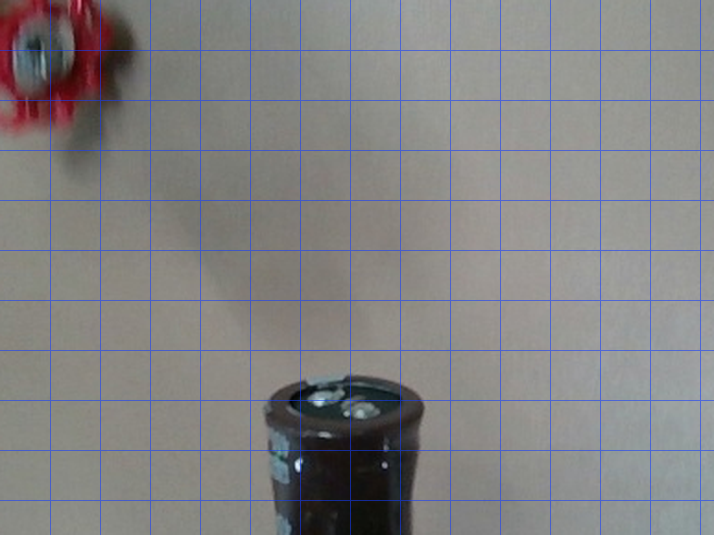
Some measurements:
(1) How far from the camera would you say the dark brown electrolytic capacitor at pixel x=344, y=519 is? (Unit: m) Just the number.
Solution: 0.120
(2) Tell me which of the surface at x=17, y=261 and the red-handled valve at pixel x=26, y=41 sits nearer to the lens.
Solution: red-handled valve at pixel x=26, y=41
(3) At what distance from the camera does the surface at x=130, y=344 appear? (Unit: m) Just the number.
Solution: 0.265
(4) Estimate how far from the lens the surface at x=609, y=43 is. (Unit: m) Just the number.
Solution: 0.224
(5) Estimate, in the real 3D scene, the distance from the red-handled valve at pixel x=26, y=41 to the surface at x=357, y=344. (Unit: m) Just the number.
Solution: 0.135
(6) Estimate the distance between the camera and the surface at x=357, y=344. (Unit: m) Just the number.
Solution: 0.252
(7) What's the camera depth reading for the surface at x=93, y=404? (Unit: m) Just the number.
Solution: 0.271
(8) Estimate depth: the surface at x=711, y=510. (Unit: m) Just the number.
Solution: 0.242
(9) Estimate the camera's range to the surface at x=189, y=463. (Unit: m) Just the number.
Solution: 0.269
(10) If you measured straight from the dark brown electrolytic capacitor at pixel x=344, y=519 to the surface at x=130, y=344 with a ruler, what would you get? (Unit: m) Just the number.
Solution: 0.166
